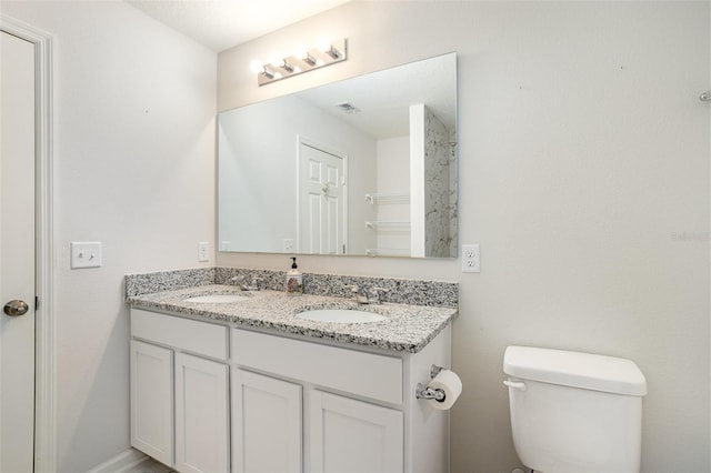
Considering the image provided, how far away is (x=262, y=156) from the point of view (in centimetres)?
205

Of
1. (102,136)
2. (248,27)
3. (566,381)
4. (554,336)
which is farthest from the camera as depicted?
(248,27)

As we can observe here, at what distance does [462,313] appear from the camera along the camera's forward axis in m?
1.47

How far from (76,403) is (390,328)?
1.50m

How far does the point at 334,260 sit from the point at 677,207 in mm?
1355

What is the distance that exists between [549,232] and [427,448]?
2.94 ft

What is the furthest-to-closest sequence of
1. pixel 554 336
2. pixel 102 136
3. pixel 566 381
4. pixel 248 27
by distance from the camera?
pixel 248 27 > pixel 102 136 > pixel 554 336 > pixel 566 381

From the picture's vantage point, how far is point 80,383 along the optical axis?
158cm

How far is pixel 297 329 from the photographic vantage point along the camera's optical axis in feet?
3.92

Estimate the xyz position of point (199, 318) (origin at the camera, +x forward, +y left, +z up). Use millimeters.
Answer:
(1479, 664, -347)

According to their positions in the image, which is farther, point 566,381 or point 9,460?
point 9,460

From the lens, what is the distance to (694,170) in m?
1.12

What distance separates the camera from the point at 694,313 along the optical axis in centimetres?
113

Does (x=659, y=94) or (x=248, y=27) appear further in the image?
(x=248, y=27)

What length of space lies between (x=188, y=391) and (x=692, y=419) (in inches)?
73.8

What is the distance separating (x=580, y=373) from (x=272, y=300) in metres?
1.26

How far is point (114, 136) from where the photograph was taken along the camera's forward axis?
1683 mm

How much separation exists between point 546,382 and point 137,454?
6.38 ft

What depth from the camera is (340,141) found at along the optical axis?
1.76m

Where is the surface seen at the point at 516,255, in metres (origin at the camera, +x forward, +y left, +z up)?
(1.38, -0.63, -0.08)

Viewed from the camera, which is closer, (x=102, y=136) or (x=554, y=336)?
(x=554, y=336)

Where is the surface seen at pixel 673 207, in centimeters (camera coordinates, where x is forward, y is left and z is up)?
(115, -105, 10)

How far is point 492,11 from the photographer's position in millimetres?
1411
